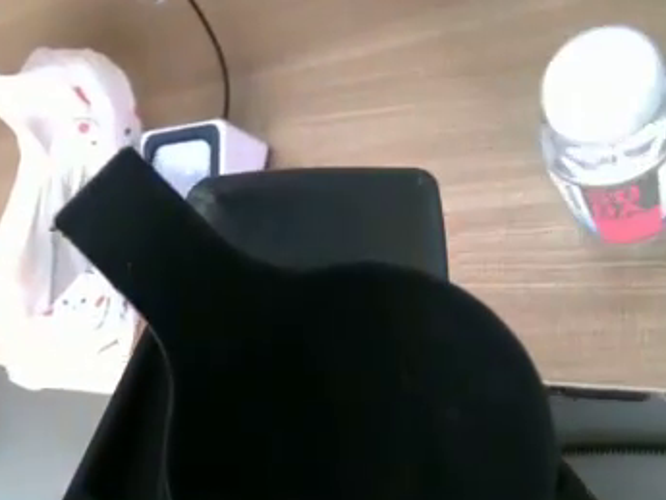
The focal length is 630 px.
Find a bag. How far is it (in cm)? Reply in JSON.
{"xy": [58, 317], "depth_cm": 54.2}
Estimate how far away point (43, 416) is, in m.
1.759
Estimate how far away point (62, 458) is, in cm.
168.4
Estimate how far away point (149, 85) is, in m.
0.644
